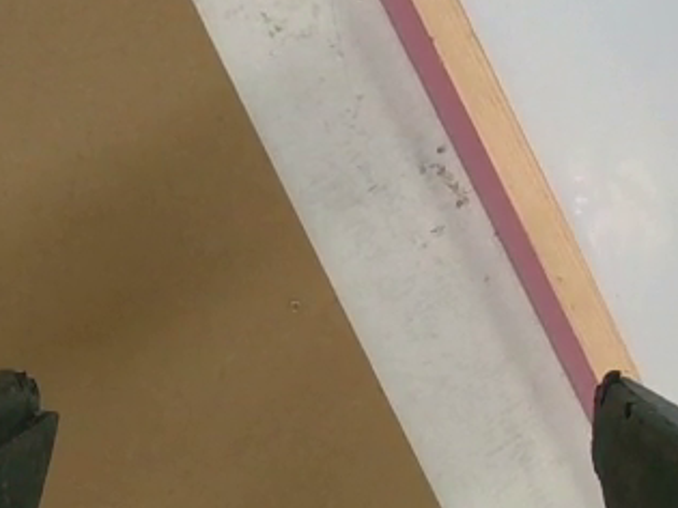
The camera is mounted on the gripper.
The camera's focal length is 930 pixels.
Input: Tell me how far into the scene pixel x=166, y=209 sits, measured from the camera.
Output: around 29 centimeters
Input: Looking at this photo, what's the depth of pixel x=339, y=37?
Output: around 31 centimeters
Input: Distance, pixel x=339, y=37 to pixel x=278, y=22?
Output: around 2 centimeters
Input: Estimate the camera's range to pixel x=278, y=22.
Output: around 30 centimeters
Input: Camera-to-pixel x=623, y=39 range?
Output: around 34 centimeters
